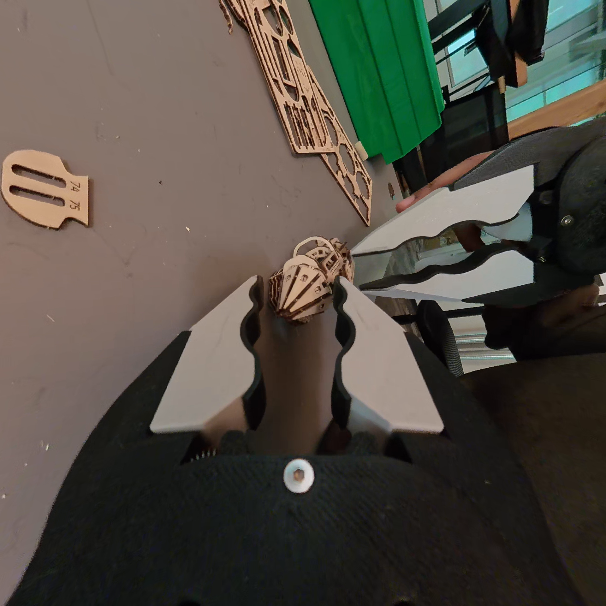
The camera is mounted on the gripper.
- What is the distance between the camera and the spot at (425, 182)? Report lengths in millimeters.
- 1990 mm
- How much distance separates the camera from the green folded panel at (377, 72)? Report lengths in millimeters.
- 311 mm
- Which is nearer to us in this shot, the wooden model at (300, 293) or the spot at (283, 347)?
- The wooden model at (300, 293)
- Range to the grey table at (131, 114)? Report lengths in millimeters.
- 119 mm
